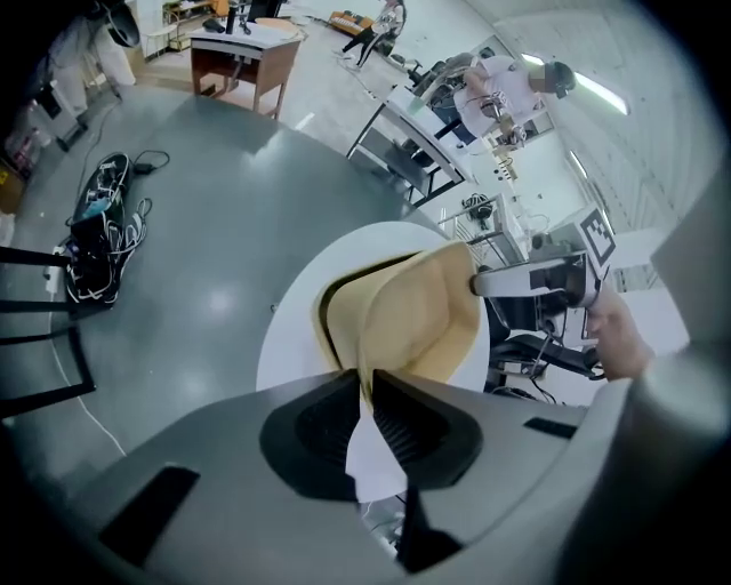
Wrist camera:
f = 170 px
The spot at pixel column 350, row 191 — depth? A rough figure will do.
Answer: 96 centimetres.
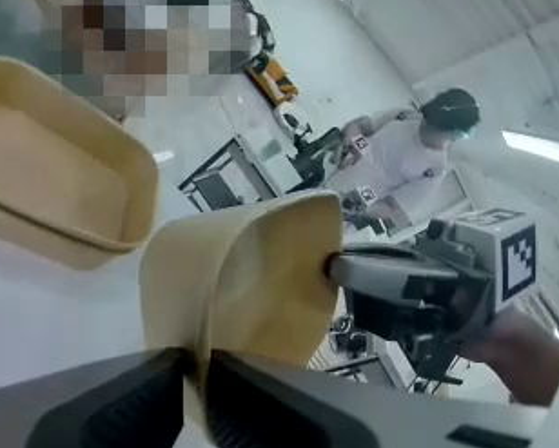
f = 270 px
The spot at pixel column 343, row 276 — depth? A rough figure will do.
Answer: 21 centimetres.
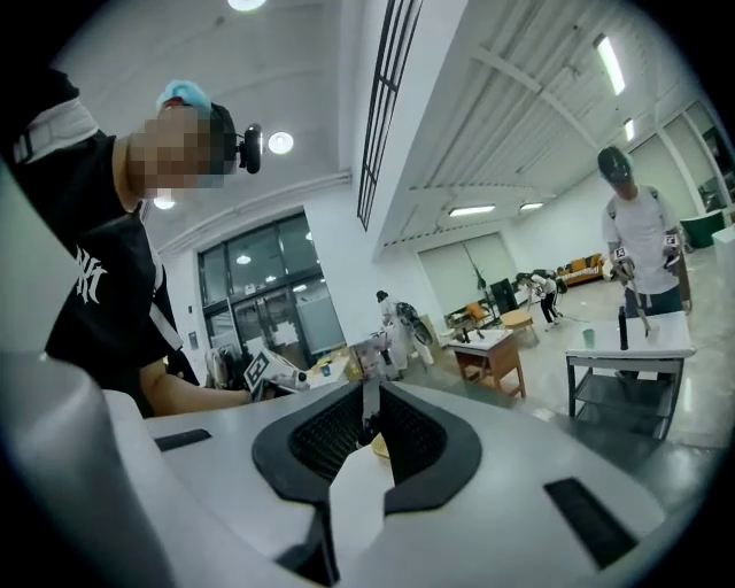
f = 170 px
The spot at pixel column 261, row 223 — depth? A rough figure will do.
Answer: 386 centimetres.
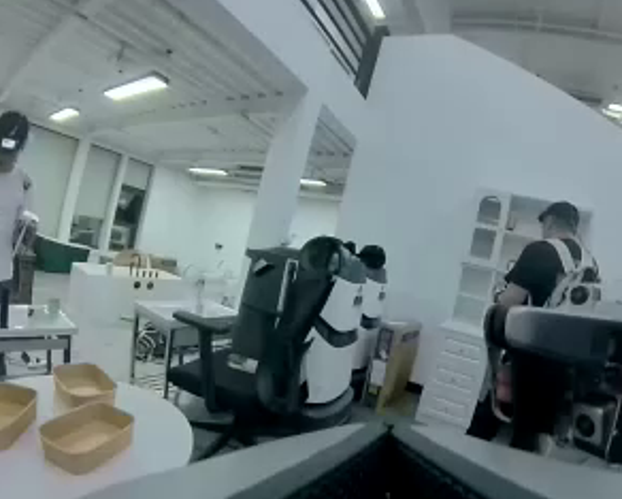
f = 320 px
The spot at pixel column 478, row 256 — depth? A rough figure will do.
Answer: 222 centimetres.
